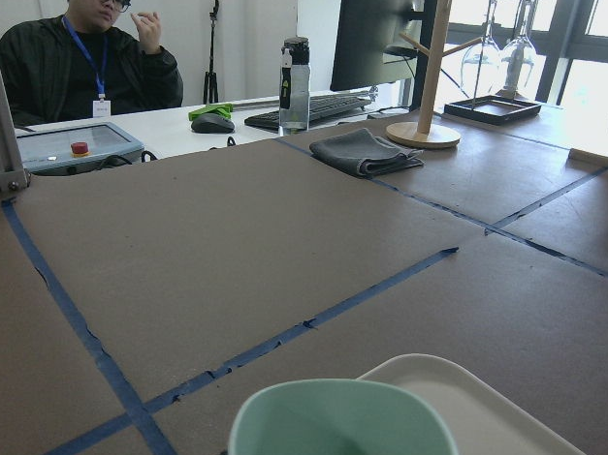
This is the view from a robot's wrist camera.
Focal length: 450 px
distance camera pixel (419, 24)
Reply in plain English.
Its depth is about 1.135 m.
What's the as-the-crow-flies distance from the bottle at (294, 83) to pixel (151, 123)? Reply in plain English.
Roughly 0.433 m in a straight line.
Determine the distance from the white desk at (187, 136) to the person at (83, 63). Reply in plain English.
Close to 0.652 m.
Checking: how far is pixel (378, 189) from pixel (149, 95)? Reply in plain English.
The distance is about 1.270 m.
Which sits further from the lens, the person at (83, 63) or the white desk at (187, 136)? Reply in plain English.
The person lies farther out.
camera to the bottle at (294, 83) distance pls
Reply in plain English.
I'd estimate 0.984 m.
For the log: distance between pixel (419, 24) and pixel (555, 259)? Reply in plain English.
About 0.885 m apart.
